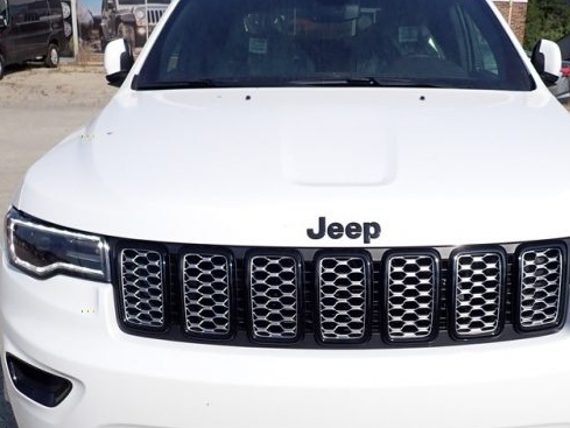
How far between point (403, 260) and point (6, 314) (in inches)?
46.8

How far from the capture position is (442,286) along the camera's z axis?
6.71 feet

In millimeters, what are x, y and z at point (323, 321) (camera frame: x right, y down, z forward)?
(104, 289, 2058)

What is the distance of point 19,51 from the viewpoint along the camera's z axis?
21671mm

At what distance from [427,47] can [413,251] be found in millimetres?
1812

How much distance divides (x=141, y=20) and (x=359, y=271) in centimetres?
3087

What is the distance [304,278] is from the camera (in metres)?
2.05

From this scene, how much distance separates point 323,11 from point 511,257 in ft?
6.49

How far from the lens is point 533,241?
2.07 m

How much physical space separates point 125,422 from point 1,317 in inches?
22.0

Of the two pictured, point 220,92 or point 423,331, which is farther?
point 220,92

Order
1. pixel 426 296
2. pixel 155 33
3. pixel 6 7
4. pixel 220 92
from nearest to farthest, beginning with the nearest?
pixel 426 296
pixel 220 92
pixel 155 33
pixel 6 7

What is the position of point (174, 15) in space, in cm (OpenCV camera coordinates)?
(-54, -96, 382)

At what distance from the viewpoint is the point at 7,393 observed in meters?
2.39

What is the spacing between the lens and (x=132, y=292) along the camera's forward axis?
2127 mm

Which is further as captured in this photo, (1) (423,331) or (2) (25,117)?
(2) (25,117)

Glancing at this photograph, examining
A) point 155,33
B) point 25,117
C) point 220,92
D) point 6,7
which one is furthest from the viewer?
point 6,7

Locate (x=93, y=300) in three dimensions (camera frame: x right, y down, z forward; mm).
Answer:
(-527, 239, 2134)

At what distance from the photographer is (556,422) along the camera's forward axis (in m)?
2.02

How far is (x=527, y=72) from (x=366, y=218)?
5.70ft

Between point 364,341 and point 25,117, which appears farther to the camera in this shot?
point 25,117

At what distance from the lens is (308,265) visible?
205 cm

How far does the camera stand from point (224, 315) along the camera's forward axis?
2.09 metres
